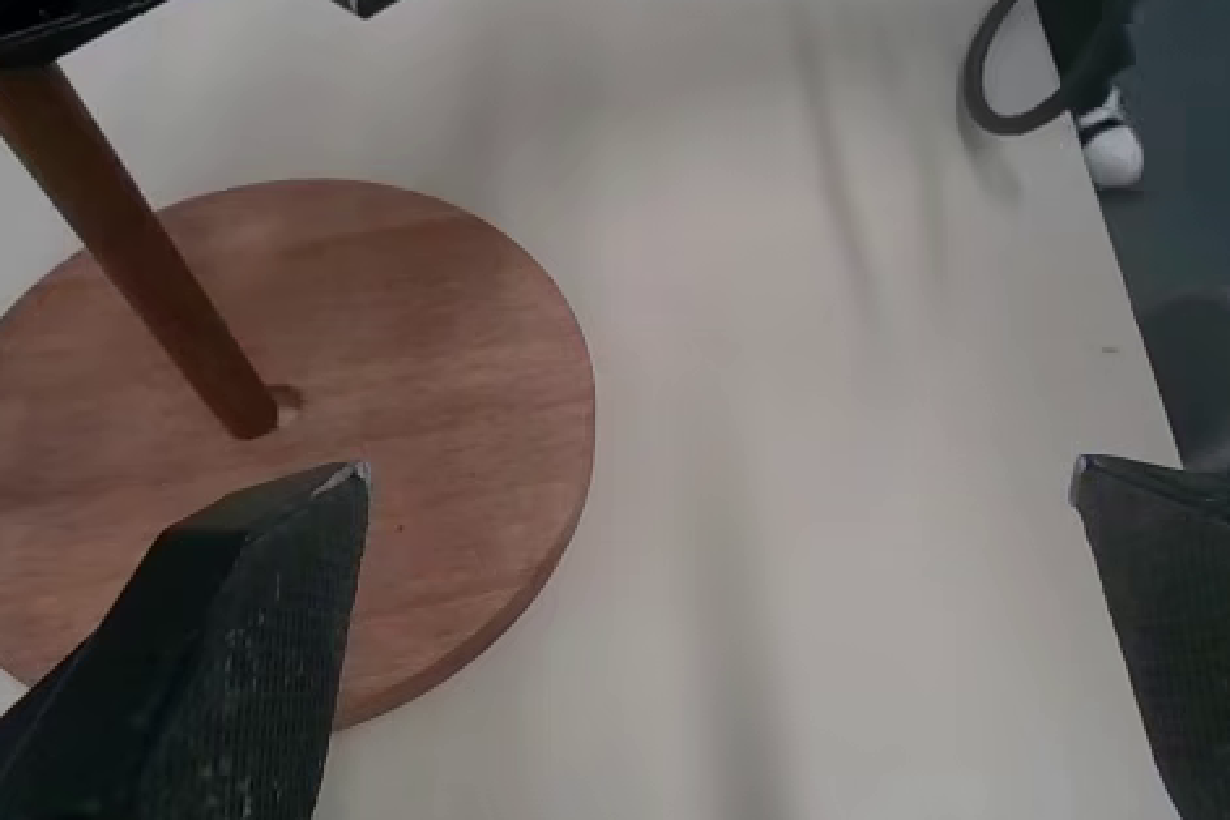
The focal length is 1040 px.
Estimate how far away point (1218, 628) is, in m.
0.076
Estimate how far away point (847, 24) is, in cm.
32.4
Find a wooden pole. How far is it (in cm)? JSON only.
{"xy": [30, 105], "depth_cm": 12.3}
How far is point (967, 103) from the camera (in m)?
0.307
